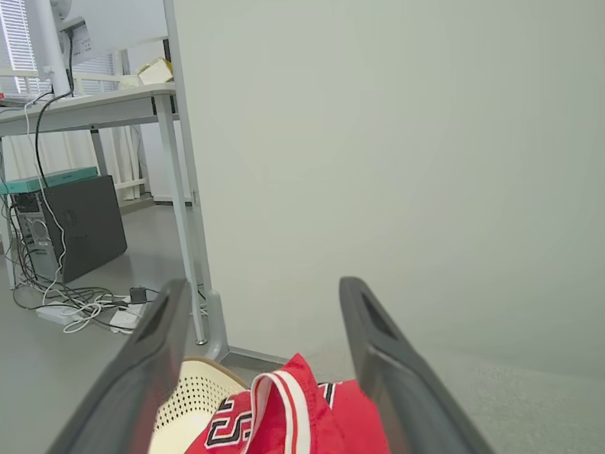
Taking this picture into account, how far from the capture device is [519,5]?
585 mm

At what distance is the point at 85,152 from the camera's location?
2.585 metres

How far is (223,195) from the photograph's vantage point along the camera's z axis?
2.831ft

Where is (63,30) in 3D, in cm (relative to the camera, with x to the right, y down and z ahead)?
(-73.4, -60.8, 112.7)

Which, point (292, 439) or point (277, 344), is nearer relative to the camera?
point (292, 439)

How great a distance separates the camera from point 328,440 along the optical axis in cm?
21.2

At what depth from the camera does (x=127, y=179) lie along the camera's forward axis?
306.7cm

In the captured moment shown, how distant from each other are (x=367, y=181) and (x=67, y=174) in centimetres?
161.4

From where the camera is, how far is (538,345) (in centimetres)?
68.2

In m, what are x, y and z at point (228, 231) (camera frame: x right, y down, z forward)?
(-0.175, 0.009, 0.883)

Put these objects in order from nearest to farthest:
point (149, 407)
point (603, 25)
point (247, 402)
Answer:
1. point (149, 407)
2. point (247, 402)
3. point (603, 25)

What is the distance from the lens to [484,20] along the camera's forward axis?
0.605 metres

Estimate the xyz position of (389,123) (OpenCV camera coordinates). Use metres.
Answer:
(0.156, -0.184, 0.692)

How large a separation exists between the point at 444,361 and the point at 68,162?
2771mm

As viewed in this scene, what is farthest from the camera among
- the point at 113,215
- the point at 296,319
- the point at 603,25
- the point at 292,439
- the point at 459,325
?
the point at 113,215

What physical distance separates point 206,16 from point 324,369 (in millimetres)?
715

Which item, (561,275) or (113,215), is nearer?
(561,275)

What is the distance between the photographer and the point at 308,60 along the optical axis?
71.8cm

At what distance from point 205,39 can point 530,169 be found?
65.6 centimetres

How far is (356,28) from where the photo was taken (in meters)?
0.675

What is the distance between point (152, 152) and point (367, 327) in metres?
3.292

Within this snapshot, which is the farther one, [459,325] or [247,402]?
[459,325]

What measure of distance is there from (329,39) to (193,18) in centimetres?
29.9
